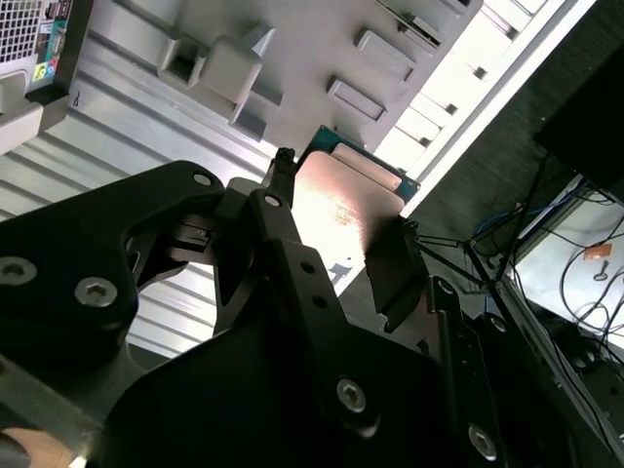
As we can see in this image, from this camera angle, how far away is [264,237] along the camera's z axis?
93 mm

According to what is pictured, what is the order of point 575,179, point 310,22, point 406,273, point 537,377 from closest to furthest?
point 537,377, point 406,273, point 310,22, point 575,179

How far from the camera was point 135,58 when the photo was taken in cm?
35.4

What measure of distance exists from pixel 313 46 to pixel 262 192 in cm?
27.7

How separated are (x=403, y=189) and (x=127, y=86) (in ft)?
1.09

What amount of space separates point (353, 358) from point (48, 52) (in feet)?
1.23

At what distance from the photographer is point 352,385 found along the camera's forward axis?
6.4cm

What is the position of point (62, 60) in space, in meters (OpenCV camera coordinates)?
(-0.218, -0.151, 0.336)

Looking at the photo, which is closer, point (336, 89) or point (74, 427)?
point (74, 427)

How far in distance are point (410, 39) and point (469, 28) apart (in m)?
0.05

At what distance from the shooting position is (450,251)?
1414mm

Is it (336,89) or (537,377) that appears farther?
(336,89)

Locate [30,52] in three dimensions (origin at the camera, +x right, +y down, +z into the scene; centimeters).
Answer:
(-21.6, -13.9, 29.5)

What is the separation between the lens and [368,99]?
360 millimetres

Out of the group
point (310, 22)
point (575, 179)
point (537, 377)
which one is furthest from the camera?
point (575, 179)

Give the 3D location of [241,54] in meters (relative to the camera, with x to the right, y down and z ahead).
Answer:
(-0.039, -0.101, 0.218)

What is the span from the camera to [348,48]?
342 mm

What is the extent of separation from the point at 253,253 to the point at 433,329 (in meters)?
0.05

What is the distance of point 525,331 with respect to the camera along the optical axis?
3.477ft

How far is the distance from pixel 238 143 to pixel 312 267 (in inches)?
13.17

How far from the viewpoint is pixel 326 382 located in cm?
6.2

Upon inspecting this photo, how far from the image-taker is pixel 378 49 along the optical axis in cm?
33.3

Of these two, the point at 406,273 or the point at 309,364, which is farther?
the point at 406,273
